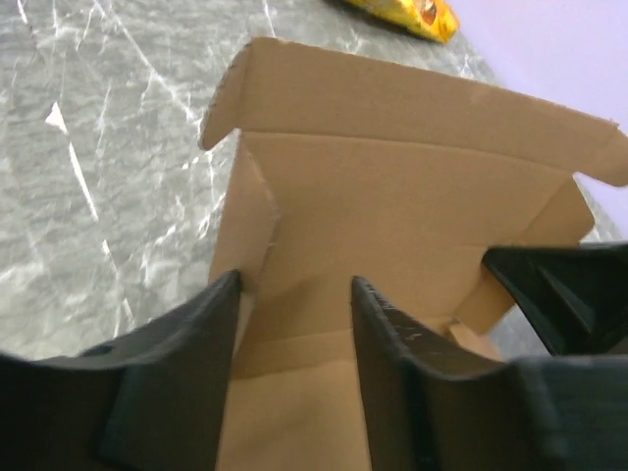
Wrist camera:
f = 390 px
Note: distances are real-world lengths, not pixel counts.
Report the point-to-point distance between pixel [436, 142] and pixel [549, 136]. approx. 0.069 m
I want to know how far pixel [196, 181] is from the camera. approx. 0.286 m
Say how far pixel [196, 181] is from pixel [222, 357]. approx. 0.194 m
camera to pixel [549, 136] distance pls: approx. 0.190 m
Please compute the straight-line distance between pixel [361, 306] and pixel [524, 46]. approx. 0.653 m
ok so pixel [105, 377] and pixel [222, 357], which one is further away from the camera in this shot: pixel [222, 357]
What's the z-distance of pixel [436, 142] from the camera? approx. 0.167 m
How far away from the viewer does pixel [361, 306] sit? approx. 0.127 m
